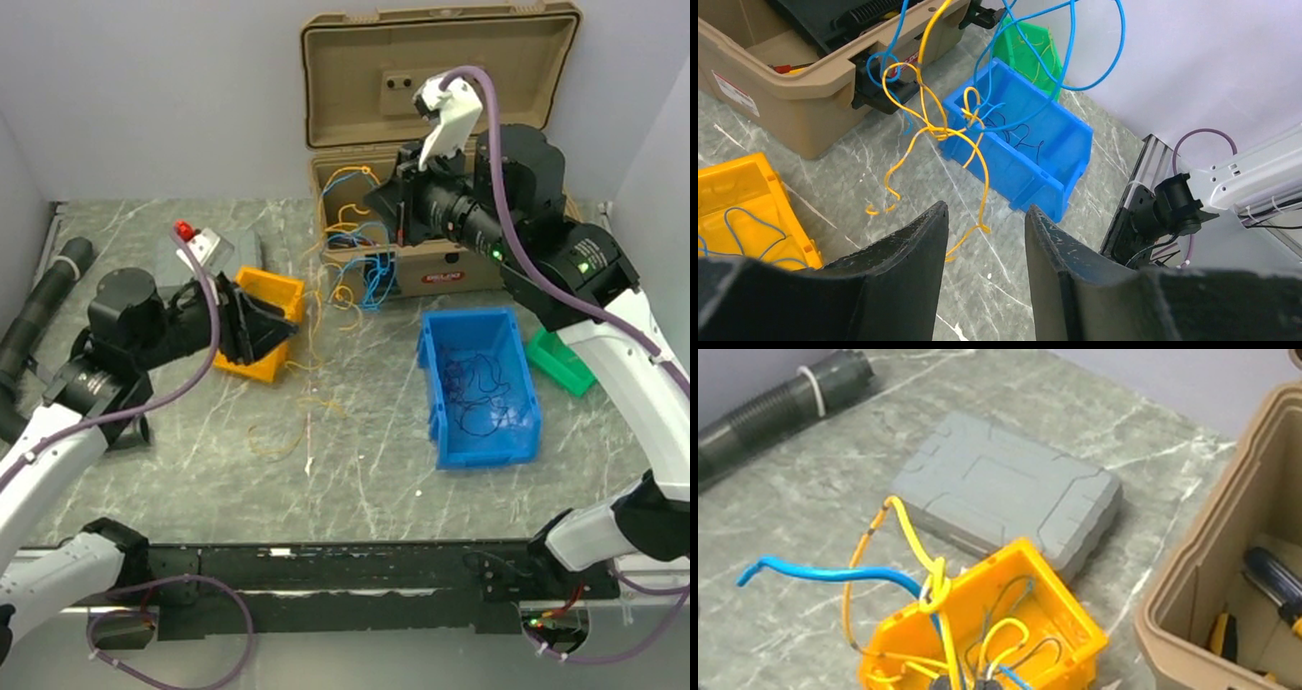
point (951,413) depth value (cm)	72.8
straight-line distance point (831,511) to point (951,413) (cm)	15.9
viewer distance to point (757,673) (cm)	65.3
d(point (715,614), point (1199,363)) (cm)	52.1
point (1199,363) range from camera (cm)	69.3
